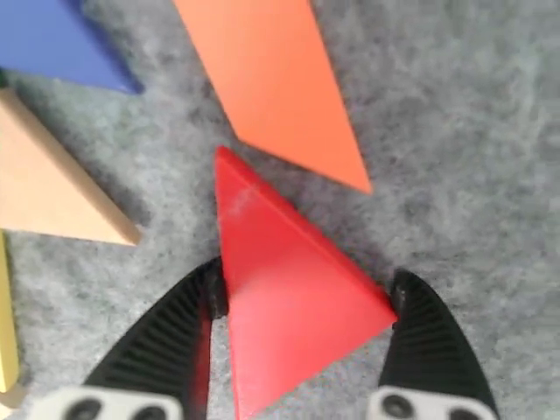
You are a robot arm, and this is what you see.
Operator: How far does the camera sit from the red triangle at x=284, y=298 in cm? Round it. Digits only.
Robot: 11
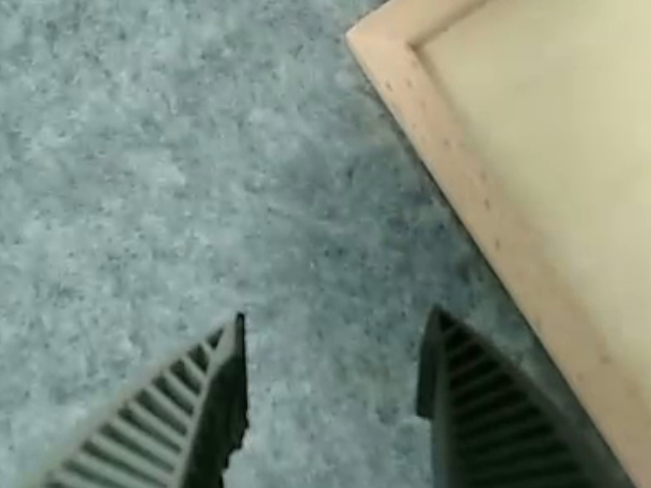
Operator: How far does the camera sit from the tray at x=630, y=165 in cm? Round it. Digits only.
Robot: 15
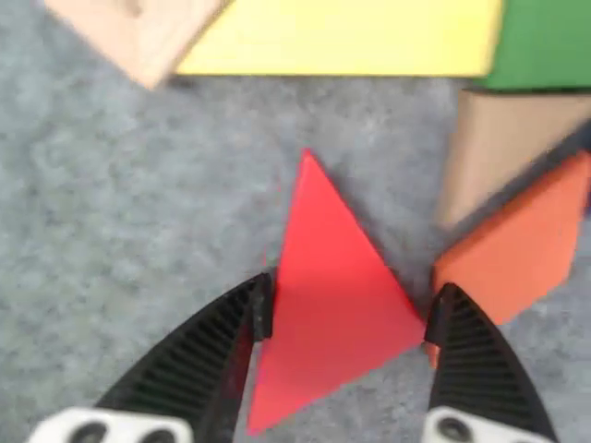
Operator: How far does the camera sit from the red triangle at x=328, y=315 in cm? Round it. Digits only.
Robot: 12
